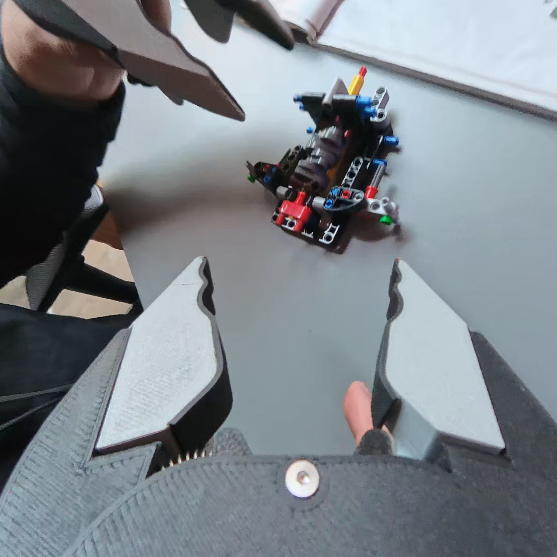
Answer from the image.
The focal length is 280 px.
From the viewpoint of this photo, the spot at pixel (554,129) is 130 mm away.
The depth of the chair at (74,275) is 490 mm.
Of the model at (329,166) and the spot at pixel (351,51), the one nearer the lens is the model at (329,166).
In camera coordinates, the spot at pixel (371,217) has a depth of 174 mm.
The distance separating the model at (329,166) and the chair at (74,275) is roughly 481 mm.
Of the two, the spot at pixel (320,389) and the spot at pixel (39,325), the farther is the spot at pixel (39,325).
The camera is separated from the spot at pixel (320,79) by 225 mm.
